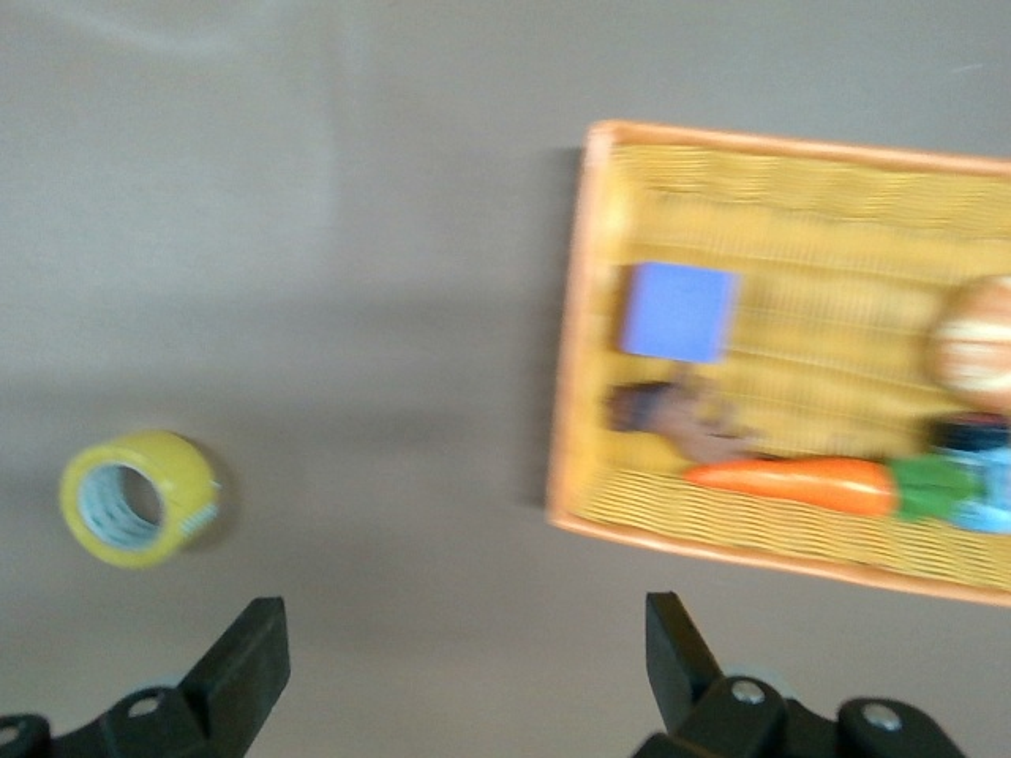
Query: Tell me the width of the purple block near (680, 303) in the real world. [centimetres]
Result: roughly 6.6 centimetres
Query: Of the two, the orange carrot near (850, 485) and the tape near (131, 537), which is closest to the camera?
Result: the orange carrot
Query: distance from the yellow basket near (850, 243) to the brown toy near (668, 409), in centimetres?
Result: roughly 17.8 centimetres
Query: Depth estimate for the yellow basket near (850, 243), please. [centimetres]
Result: roughly 44.0 centimetres
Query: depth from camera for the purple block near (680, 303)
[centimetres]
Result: roughly 40.2 centimetres
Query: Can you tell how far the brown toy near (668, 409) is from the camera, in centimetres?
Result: roughly 44.8 centimetres
